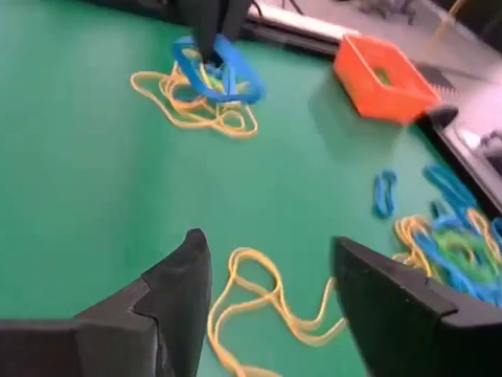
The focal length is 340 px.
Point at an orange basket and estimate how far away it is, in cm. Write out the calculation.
Pixel: (356, 68)
Endpoints: (344, 36), (412, 121)
Size in pixels = sqrt((412 - 344)^2 + (121 - 36)^2) = 109 px
Real size ≈ 16.4 cm
Depth = focal length * real size / size in pixels = 340 * 16.4 / 109 = 51.2 cm
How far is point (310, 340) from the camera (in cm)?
23.7
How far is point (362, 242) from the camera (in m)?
0.32
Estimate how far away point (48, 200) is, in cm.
24.0
